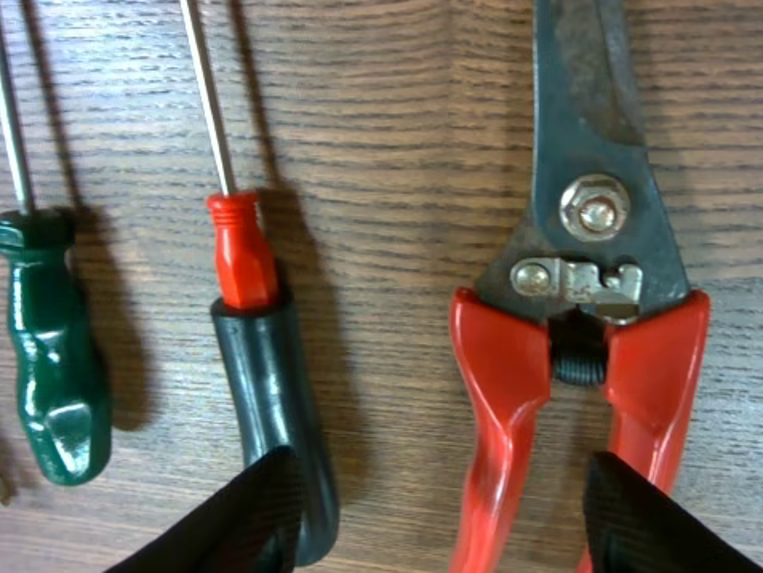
quick check: the screwdriver at 29,234 left or right of the tool tip
left
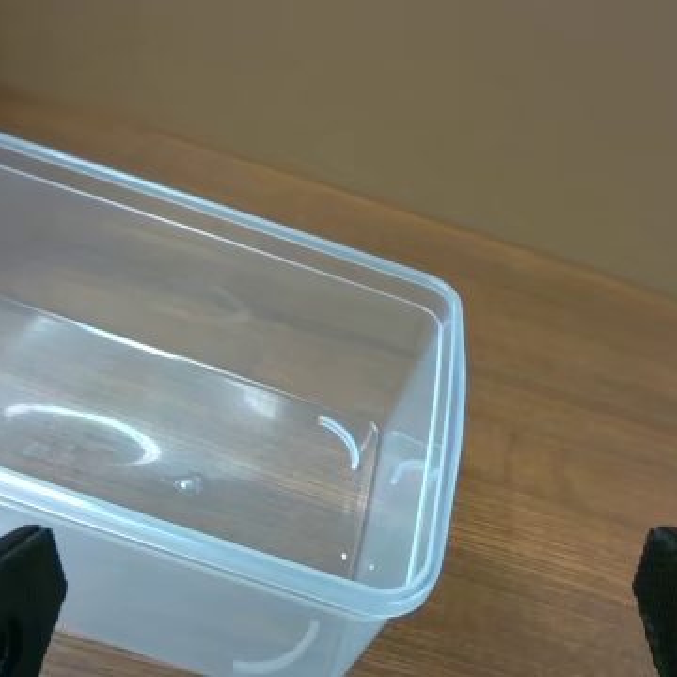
quick check: the container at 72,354 left or right of the tool tip
left
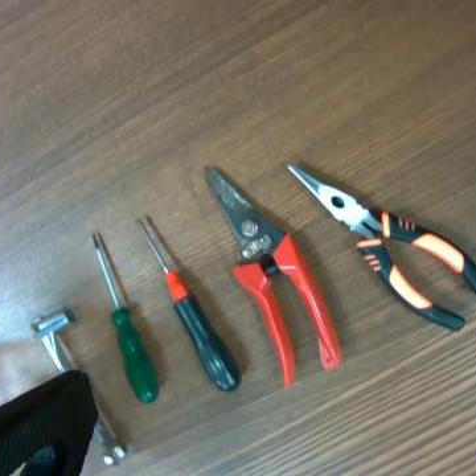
quick check: the screwdriver at 218,361 left or right of the tool tip
left
